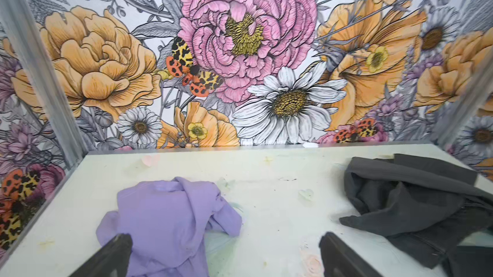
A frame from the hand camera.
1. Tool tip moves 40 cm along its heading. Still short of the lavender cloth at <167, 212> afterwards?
no
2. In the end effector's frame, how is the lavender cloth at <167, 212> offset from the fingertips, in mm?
Move 94 mm to the left, 164 mm down and 175 mm forward.
